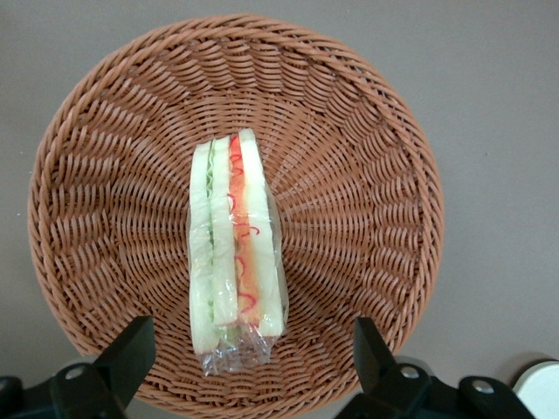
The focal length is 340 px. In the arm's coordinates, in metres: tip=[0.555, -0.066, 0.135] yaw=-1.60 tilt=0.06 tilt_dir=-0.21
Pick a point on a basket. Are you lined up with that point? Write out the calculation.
Basket: at (367, 175)
Where the gripper would land: (257, 315)
Offset right in the image ≈ 0.083 m
Offset up in the image ≈ 0.070 m
Image right, in the arm's axes = (cos(yaw), sin(yaw)) = (cos(-1.60), sin(-1.60)) = (-0.029, -1.000)
Image up, in the arm's axes = (-sin(yaw), cos(yaw)) = (1.000, -0.029)
Move = offset right × image right + offset up × image up = 0.083 × (-0.029, -1.000) + 0.070 × (1.000, -0.029) = (0.068, -0.085) m
Goal = tip + move = (0.555, -0.066) + (0.068, -0.085) = (0.623, -0.151) m
Distance to move = √(0.068² + (-0.085)²) = 0.109 m
Lined up (within 0.02 m)? 0.109 ≥ 0.02, so no
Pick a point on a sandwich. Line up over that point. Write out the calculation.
Sandwich: at (234, 262)
Where the gripper would land: (257, 315)
Offset right in the image ≈ -0.013 m
Offset up in the image ≈ 0.025 m
Image right, in the arm's axes = (cos(yaw), sin(yaw)) = (cos(-1.60), sin(-1.60)) = (-0.029, -1.000)
Image up, in the arm's axes = (-sin(yaw), cos(yaw)) = (1.000, -0.029)
Move = offset right × image right + offset up × image up = -0.013 × (-0.029, -1.000) + 0.025 × (1.000, -0.029) = (0.025, 0.012) m
Goal = tip + move = (0.555, -0.066) + (0.025, 0.012) = (0.580, -0.054) m
Distance to move = √(0.025² + 0.012²) = 0.028 m
Already lined up (within 0.02 m)? 0.028 ≥ 0.02, so no
